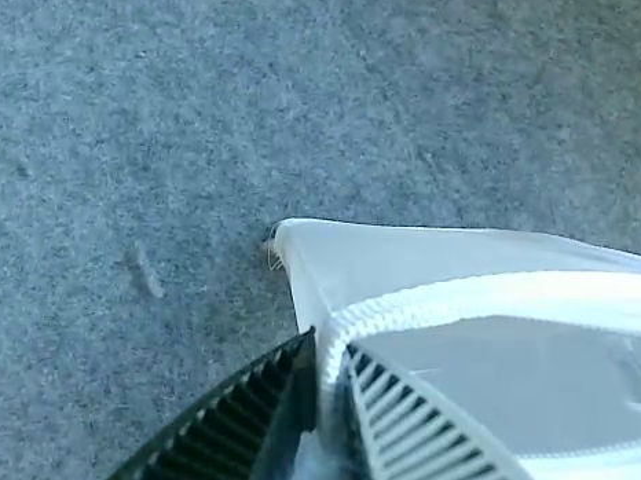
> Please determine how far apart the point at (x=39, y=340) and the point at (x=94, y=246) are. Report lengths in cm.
Roughly 5.0 cm
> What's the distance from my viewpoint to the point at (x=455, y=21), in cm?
Roughly 36.8 cm
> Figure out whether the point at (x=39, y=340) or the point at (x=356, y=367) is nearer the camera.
The point at (x=356, y=367)
